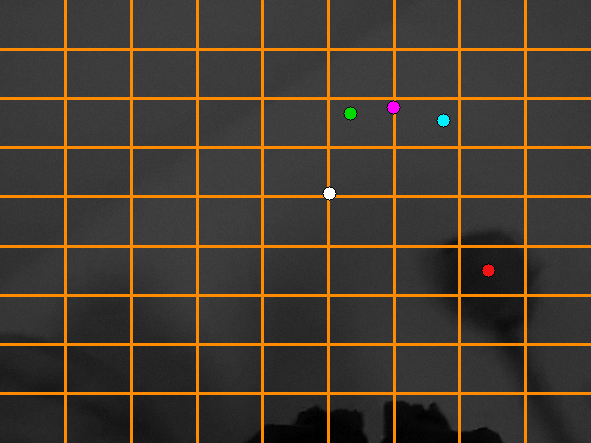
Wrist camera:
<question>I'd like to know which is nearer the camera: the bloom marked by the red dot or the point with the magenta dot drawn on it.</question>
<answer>Pretty sure it's the bloom marked by the red dot.</answer>
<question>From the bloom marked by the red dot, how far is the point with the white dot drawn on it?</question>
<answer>Best guess: 0.126 metres.</answer>
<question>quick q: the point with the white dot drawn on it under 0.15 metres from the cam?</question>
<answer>no</answer>
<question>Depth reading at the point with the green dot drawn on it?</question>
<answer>Looks like 0.380 metres.</answer>
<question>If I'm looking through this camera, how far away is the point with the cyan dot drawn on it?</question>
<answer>0.335 metres or so.</answer>
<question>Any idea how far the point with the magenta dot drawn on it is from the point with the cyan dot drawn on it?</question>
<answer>They're about 0.041 metres apart.</answer>
